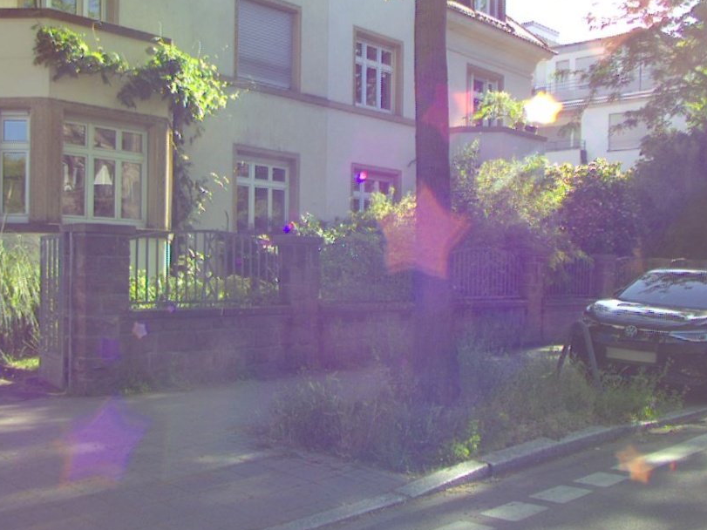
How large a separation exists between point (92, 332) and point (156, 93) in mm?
6552

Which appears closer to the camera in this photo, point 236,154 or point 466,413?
point 466,413

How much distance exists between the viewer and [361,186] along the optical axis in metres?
21.5

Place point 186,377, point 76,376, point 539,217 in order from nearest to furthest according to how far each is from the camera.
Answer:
point 76,376 < point 186,377 < point 539,217

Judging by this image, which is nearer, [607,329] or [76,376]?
[76,376]

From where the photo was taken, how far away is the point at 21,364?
10.2 meters

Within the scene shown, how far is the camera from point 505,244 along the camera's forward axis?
17.2 meters

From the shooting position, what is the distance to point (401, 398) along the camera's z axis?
8.63m

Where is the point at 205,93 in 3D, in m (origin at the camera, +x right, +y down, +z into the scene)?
(-2.71, -3.00, 15.54)

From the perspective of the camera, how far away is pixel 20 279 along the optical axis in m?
11.4

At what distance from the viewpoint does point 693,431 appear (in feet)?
30.4

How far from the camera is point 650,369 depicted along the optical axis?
1042 cm

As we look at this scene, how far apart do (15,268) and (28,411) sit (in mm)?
4264

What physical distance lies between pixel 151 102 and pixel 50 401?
7328mm

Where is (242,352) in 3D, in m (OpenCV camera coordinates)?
(-1.40, 1.06, 10.72)

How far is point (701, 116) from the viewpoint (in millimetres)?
37976

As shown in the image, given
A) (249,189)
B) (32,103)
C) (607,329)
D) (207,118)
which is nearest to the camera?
(607,329)

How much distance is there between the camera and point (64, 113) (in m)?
13.1

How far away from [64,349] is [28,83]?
5.47m

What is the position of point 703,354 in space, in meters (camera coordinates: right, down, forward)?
(4.13, 1.04, 11.34)

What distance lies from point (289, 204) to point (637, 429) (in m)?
11.3

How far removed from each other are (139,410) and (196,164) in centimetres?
954

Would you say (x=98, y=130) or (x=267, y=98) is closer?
(x=98, y=130)
